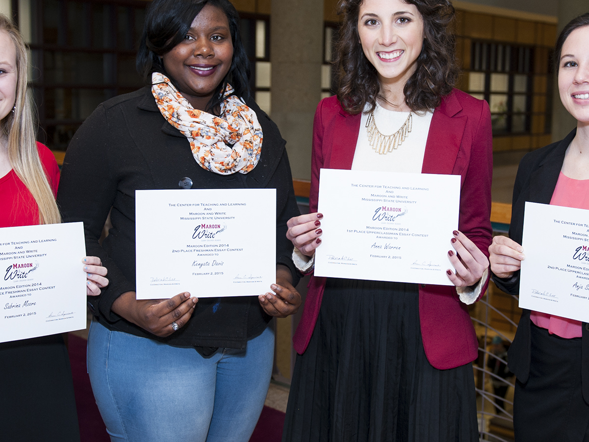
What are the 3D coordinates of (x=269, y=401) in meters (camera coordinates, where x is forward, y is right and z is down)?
(3.38, -0.13, 0.93)

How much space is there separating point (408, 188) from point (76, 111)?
8.53 metres

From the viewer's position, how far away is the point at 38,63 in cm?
872

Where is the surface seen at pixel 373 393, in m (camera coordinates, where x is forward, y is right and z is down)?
(1.69, 0.20, 0.44)

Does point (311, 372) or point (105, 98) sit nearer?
point (311, 372)

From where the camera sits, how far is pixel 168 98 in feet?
5.15

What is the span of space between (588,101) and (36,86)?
27.5 feet

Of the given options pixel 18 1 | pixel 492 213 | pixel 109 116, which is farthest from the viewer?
pixel 18 1

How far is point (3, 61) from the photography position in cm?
144

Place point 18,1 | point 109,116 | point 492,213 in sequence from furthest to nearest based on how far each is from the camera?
point 18,1 → point 492,213 → point 109,116

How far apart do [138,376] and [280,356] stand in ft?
6.56

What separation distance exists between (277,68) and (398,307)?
6.07 meters

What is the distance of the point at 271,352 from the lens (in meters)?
1.74

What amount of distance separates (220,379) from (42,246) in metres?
0.56

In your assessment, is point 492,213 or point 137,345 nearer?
point 137,345

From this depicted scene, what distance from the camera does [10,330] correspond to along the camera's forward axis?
142 centimetres

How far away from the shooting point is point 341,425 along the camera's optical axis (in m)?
1.71

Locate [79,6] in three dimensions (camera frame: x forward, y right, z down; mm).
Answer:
(8954, -3005, -2997)

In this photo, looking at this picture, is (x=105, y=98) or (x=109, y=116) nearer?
(x=109, y=116)

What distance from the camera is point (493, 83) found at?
1590 cm

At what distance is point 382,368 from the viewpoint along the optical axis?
5.48ft

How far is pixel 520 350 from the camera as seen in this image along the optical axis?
5.40 ft

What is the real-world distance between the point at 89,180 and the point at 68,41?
819 centimetres
